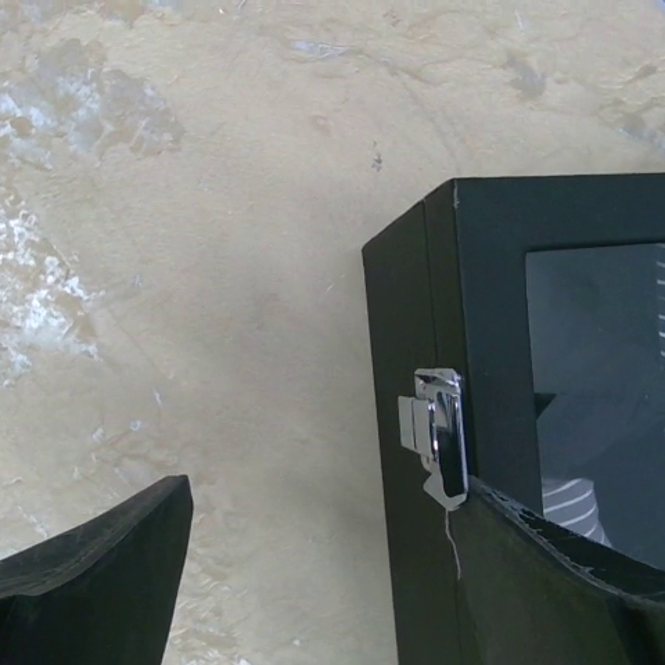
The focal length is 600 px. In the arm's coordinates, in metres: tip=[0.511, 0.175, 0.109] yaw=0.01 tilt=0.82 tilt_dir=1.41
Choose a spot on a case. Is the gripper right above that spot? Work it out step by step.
Case: pixel (639, 326)
Spot straight below the gripper: (279, 448)
Gap right in the picture: about 0.113 m
Gap up in the picture: about 0.044 m
Picture right, in the arm's axes = (cos(yaw), sin(yaw)) = (cos(0.01), sin(0.01)) = (1.000, 0.010)
Picture up, in the arm's axes = (-sin(yaw), cos(yaw)) = (-0.010, 1.000)
Move = gap right * picture right + gap up * picture up = 0.113 * (1.000, 0.010) + 0.044 * (-0.010, 1.000) = (0.113, 0.045) m
Target = tip + move = (0.511, 0.175) + (0.113, 0.045) = (0.624, 0.220) m
Distance to move = sqrt(0.113^2 + 0.045^2) = 0.122 m
Lined up (within 0.02 m)? 0.122 >= 0.02, so no
